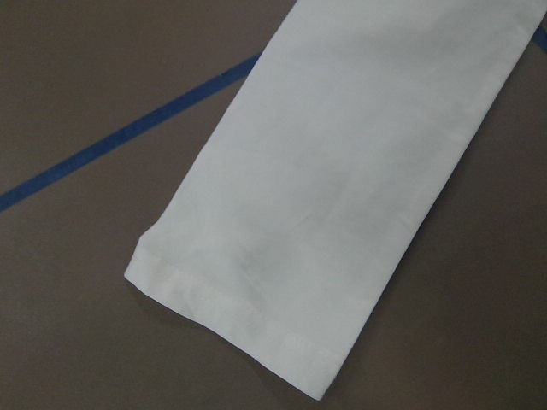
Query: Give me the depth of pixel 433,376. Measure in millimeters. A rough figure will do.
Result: 183
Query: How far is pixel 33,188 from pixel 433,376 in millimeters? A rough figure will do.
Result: 236
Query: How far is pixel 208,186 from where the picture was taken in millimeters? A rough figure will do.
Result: 215
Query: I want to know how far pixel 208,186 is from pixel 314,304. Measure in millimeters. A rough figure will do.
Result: 83
